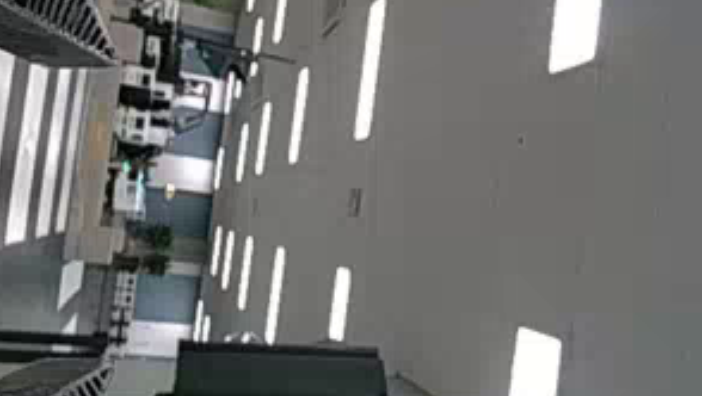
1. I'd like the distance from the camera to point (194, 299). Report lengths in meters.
10.366
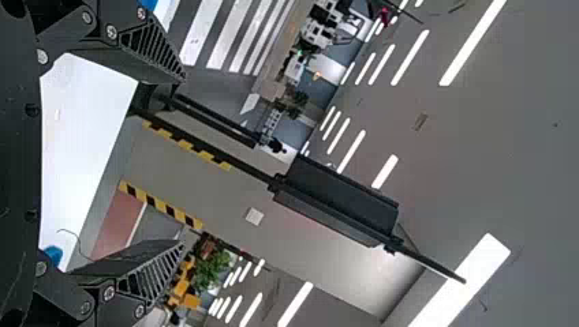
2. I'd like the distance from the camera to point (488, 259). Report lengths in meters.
1.995
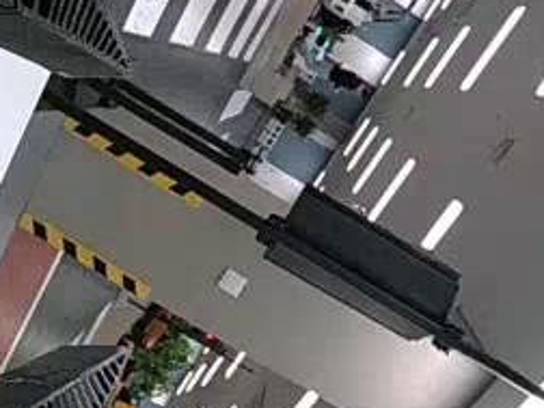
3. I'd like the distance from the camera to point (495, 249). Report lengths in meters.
3.244
